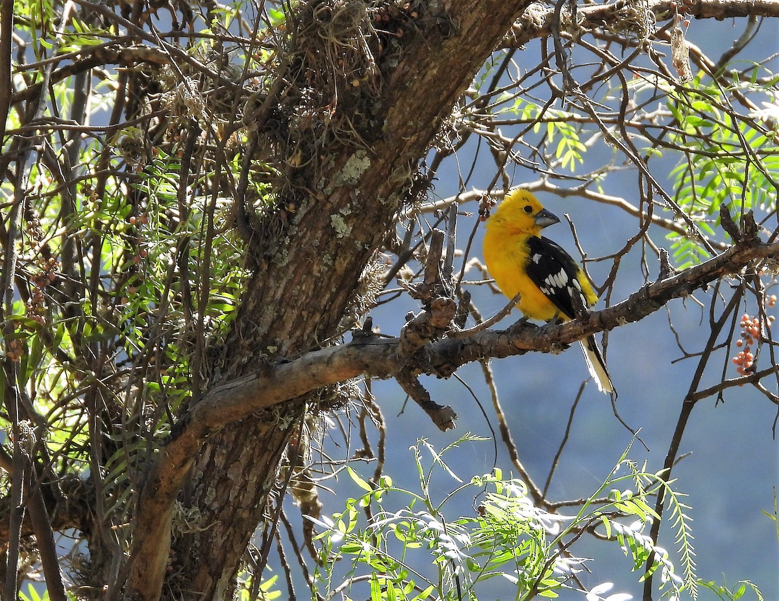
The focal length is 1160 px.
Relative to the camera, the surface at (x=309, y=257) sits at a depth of 85.1 cm.
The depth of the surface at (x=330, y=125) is 84.3 cm.
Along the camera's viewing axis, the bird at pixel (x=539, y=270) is 101.3 cm out.
